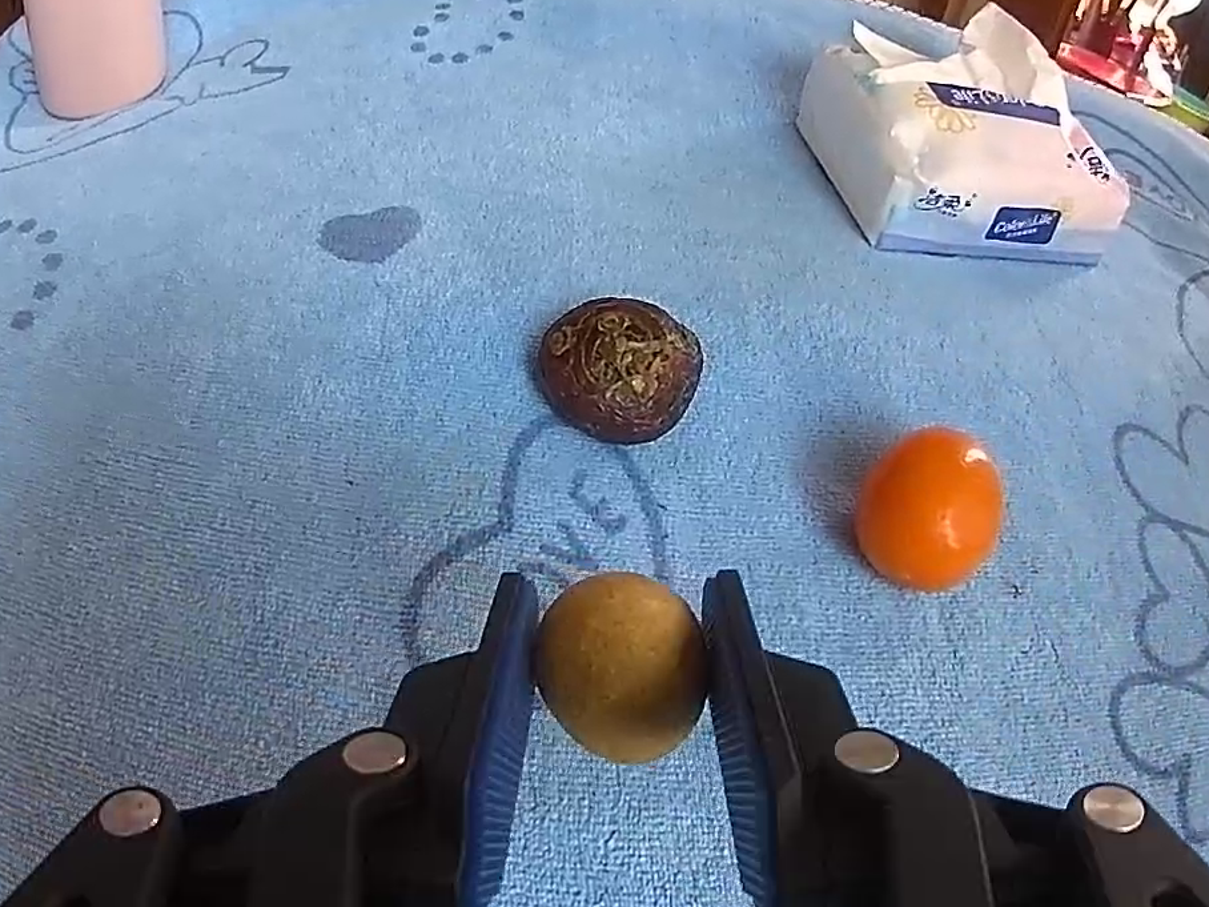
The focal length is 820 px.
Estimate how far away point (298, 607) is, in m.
0.16
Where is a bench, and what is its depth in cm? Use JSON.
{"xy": [93, 509], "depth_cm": 16.3}
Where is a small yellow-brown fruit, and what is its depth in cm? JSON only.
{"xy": [619, 665], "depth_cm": 10.7}
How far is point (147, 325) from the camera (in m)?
0.20
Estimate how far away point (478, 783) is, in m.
0.07
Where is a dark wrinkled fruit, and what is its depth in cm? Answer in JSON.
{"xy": [619, 368], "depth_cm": 19.9}
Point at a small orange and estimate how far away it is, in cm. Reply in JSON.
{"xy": [930, 505], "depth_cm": 17.7}
